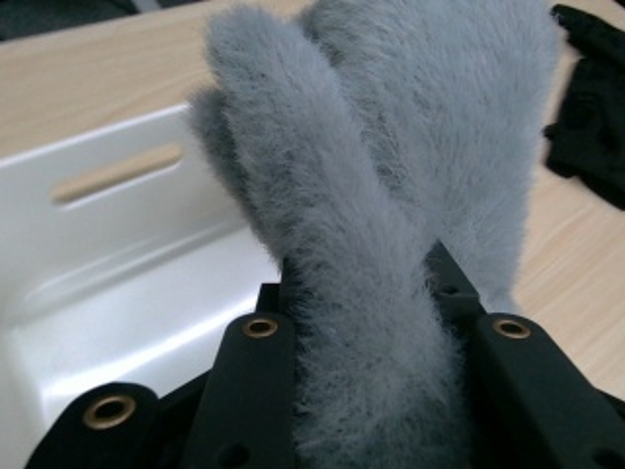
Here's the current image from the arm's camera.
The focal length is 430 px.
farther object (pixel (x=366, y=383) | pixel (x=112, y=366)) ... pixel (x=112, y=366)
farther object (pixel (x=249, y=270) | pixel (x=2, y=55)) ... pixel (x=2, y=55)
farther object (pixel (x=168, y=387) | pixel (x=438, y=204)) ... pixel (x=168, y=387)
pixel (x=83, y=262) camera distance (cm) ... 26.4
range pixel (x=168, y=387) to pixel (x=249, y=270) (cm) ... 8.7
